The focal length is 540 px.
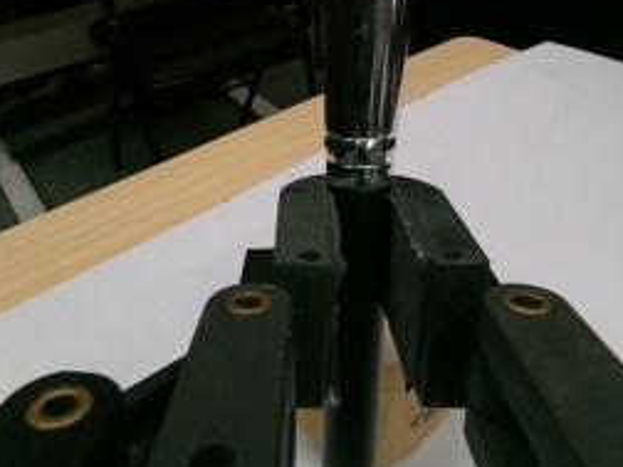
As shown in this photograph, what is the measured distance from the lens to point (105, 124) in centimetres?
170.7

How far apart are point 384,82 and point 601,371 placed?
2.25 inches

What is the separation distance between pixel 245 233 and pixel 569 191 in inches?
8.57

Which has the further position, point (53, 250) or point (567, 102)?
point (567, 102)

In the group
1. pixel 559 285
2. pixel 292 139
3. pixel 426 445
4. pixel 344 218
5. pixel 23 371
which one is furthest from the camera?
pixel 292 139

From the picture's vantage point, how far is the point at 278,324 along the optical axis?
6.9 cm

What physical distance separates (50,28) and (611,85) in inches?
54.03

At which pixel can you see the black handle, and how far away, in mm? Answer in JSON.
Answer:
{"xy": [354, 418], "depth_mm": 104}

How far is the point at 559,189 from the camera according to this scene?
0.360 meters

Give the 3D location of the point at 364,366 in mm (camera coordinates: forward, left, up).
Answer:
(103, -10, -26)

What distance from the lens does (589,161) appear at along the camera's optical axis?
1.254 feet

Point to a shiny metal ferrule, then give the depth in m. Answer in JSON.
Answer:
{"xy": [367, 38], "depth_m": 0.089}

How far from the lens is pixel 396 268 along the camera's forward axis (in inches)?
3.76

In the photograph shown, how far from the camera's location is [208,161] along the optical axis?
1.405 ft

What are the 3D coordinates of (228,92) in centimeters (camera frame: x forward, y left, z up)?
(173.8, 26.8, 45.8)

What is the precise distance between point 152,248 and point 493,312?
285 millimetres

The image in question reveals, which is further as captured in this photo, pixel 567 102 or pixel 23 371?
pixel 567 102

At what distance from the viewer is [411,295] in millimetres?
85

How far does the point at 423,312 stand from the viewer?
8.0cm
